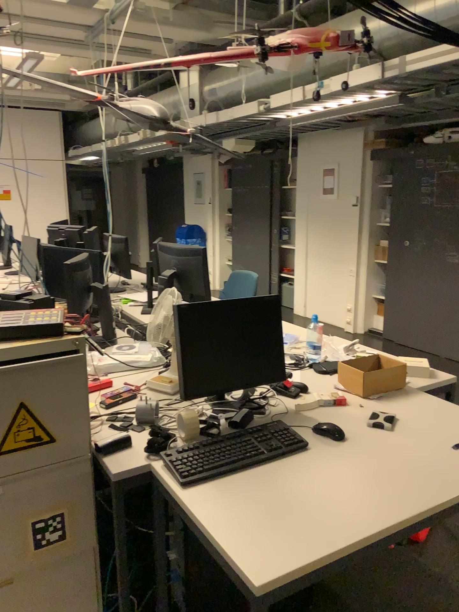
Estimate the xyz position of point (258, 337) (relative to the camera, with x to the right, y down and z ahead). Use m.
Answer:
(0.11, 0.15, 1.96)

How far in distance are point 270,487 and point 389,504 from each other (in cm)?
32

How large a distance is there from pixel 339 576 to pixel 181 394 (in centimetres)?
102

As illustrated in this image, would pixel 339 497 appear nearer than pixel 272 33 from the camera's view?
Yes

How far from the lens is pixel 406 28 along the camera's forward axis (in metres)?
1.91

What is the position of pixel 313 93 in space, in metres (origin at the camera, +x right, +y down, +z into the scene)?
(0.54, -1.31, 3.22)

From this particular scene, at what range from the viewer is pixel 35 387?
1.50 meters

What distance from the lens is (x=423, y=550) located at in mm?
2225

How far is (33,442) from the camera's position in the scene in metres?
1.52

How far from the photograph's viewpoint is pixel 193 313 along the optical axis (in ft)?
6.00

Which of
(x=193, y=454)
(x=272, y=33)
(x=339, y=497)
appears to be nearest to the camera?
(x=339, y=497)

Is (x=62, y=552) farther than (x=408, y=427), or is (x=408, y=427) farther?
(x=408, y=427)

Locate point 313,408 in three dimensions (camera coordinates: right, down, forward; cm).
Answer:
(33, 42, 197)

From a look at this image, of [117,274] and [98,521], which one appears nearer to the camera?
[98,521]

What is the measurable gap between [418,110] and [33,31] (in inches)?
114

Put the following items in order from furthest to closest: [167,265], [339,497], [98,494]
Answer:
[167,265], [98,494], [339,497]

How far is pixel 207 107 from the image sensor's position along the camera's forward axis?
428 cm

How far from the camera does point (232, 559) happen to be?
3.77ft

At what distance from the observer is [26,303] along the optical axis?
173cm

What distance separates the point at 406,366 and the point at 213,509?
1319 mm

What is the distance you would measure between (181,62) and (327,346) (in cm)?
158

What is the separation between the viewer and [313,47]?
187 cm

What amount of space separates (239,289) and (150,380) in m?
1.55
